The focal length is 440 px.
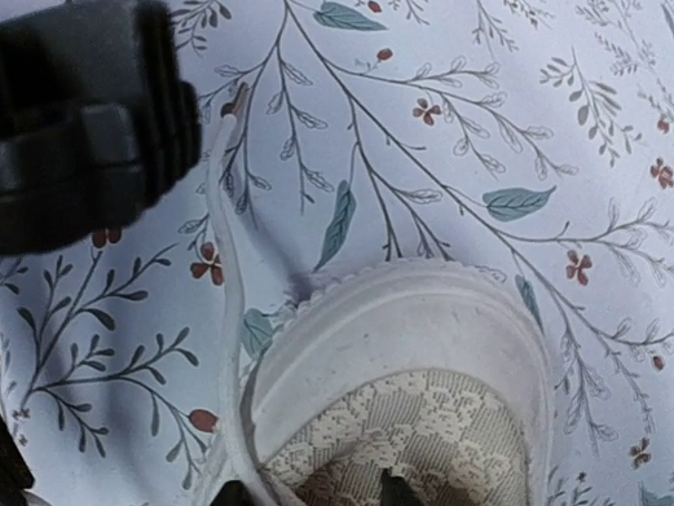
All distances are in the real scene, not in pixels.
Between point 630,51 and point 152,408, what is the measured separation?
29.2 centimetres

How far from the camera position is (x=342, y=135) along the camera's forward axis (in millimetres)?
166

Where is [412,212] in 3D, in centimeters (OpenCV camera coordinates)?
(2.7, -1.5, 15.9)

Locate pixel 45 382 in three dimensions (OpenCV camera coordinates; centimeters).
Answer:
(-10.7, 4.7, 13.3)

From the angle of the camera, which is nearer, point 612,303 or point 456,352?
point 456,352

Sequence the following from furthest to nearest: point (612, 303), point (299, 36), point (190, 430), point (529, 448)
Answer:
point (299, 36) → point (612, 303) → point (190, 430) → point (529, 448)

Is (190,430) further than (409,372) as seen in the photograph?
Yes

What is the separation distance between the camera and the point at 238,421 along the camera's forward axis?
9.4cm

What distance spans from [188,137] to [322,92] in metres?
0.129

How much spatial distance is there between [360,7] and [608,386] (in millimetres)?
196

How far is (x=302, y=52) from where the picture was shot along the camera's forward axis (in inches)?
6.92

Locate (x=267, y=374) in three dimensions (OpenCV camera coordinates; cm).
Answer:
(-1.6, 2.8, 9.9)

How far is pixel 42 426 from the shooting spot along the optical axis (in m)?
0.129

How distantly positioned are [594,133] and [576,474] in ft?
0.479

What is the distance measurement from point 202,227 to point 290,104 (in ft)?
0.197

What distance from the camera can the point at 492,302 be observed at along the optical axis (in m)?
0.102

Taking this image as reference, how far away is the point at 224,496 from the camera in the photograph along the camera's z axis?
7.9cm

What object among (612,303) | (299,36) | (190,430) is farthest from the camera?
(299,36)

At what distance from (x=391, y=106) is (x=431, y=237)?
56mm

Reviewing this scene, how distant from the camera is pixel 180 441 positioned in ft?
0.435

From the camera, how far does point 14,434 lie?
0.416 feet

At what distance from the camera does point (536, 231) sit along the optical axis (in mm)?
161

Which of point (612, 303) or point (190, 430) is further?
point (612, 303)
